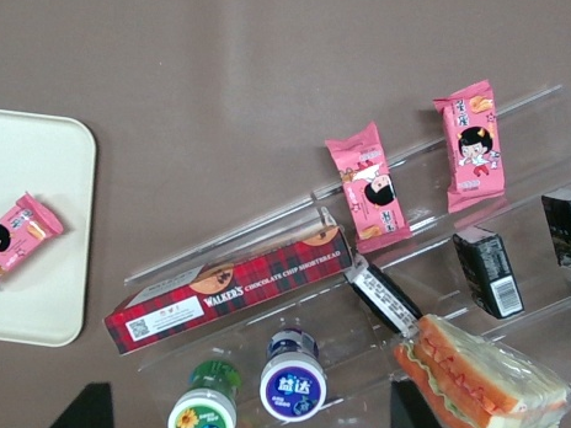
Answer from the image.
Query: Nudging the stubbier sandwich so it sits nearer the image's vertical centre line means moving it which way, right or left?
(A) left
(B) right
Result: A
Query: Pushing the stubbier sandwich from its left side in the image, would it travel toward the middle or the edge of the photo?
(A) the middle
(B) the edge
Result: B
